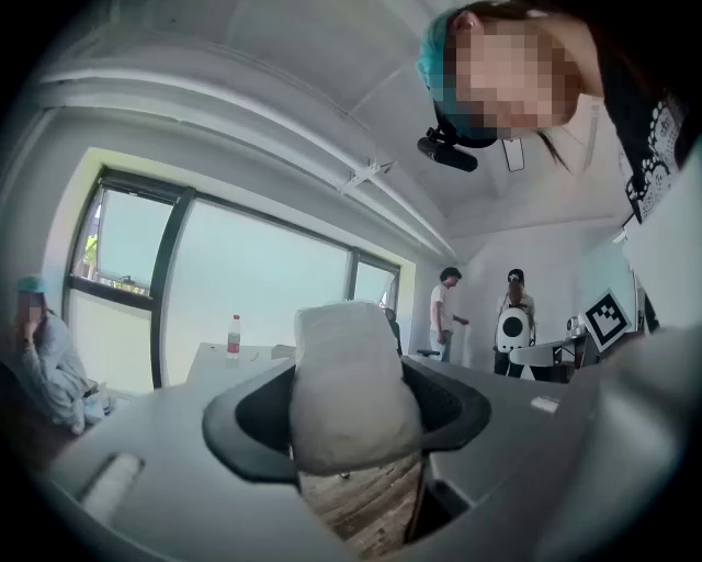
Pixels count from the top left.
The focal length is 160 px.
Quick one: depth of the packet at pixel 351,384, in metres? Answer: The depth is 0.073 metres.
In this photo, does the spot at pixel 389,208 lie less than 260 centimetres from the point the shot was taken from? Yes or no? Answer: Yes.
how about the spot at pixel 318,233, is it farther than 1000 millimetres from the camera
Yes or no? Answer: Yes.
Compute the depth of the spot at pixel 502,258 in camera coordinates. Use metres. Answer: About 2.089 metres from the camera.
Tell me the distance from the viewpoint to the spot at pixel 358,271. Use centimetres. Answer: It's about 209.3 centimetres away.
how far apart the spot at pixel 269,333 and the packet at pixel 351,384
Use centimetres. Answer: 150.6 centimetres or so.
